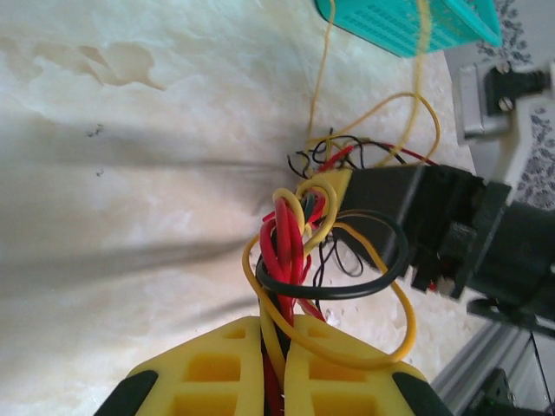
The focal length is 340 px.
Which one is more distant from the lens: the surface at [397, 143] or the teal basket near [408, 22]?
Between the surface at [397, 143] and the teal basket near [408, 22], the more distant from the lens is the surface at [397, 143].
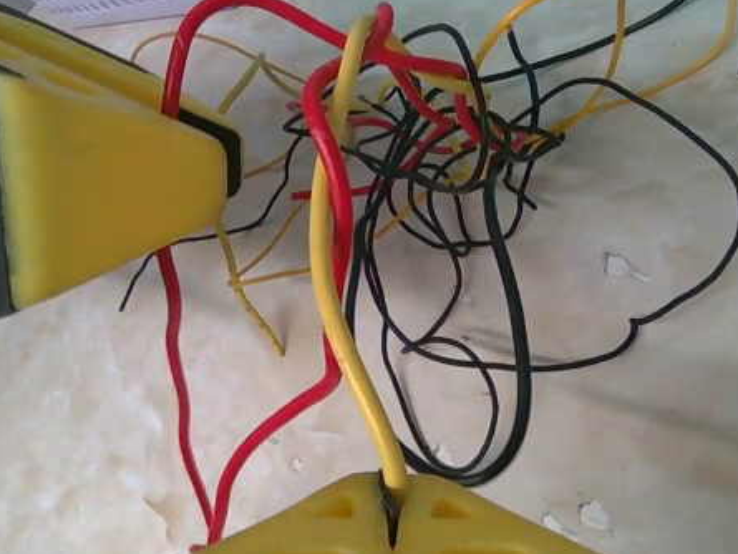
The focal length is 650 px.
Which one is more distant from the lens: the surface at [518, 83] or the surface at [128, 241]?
Between the surface at [518, 83] and the surface at [128, 241], the more distant from the lens is the surface at [518, 83].
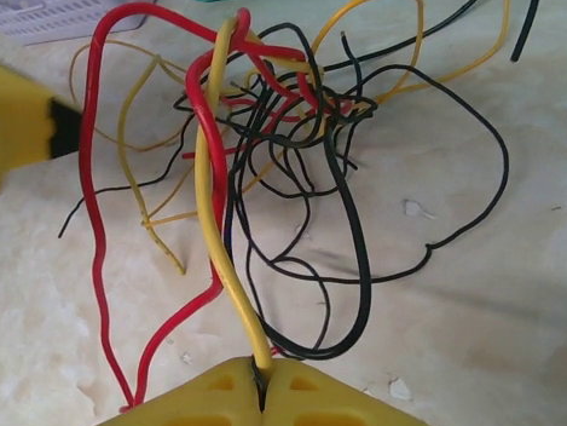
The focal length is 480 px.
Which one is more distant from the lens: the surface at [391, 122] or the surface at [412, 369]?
Between the surface at [391, 122] and the surface at [412, 369], the more distant from the lens is the surface at [391, 122].
